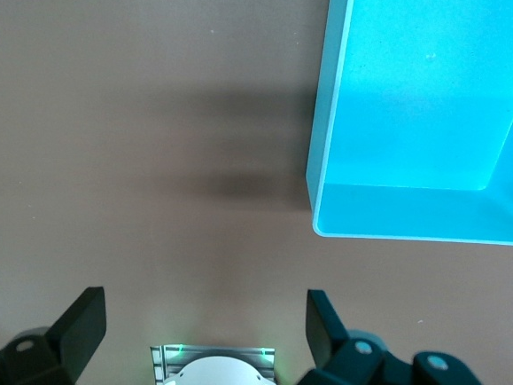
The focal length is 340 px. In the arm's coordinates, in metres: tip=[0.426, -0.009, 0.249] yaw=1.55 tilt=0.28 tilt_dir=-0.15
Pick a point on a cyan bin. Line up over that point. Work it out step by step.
Cyan bin: at (407, 216)
Going straight down, the gripper lands at: (227, 141)
Offset right in the image ≈ 0.188 m
Offset up in the image ≈ -0.061 m
Image right, in the arm's axes = (cos(yaw), sin(yaw)) = (cos(1.55), sin(1.55)) = (0.021, 1.000)
Image up, in the arm's axes = (-sin(yaw), cos(yaw)) = (-1.000, 0.021)
Move = offset right * image right + offset up * image up = 0.188 * (0.021, 1.000) + (-0.061) * (-1.000, 0.021) = (0.065, 0.187) m
Target = tip + move = (0.426, -0.009) + (0.065, 0.187) = (0.491, 0.178) m
Distance to move = sqrt(0.065^2 + 0.187^2) = 0.198 m
Lined up to begin with (within 0.02 m)? 0.198 >= 0.02, so no
